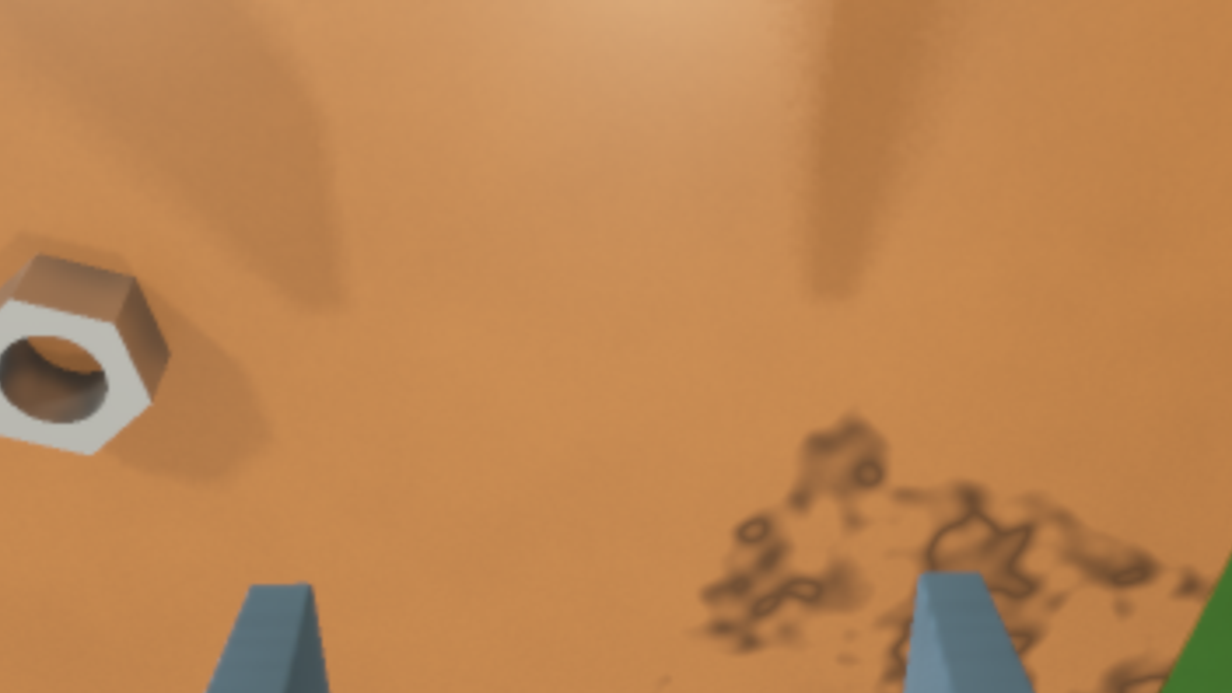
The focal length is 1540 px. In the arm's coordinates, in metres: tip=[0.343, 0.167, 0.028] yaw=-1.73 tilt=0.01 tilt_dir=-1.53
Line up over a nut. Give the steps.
Nut: pixel (43, 386)
Spot straight below the gripper: (607, 324)
Gap right in the picture ≈ -0.055 m
Gap up in the picture ≈ -0.003 m
Picture right, in the arm's axes = (cos(yaw), sin(yaw)) = (cos(-1.73), sin(-1.73)) = (-0.159, -0.987)
Picture up, in the arm's axes = (-sin(yaw), cos(yaw)) = (0.987, -0.159)
Move = gap right · picture right + gap up · picture up = -0.055 · (-0.159, -0.987) + (-0.003) · (0.987, -0.159) = (0.006, 0.055) m
New position = tip + move = (0.343, 0.167) + (0.006, 0.055) = (0.349, 0.222) m
Distance to move = √(0.006² + 0.055²) = 0.055 m
Lined up before the move (within 0.02 m)? 0.055 ≥ 0.02, so no
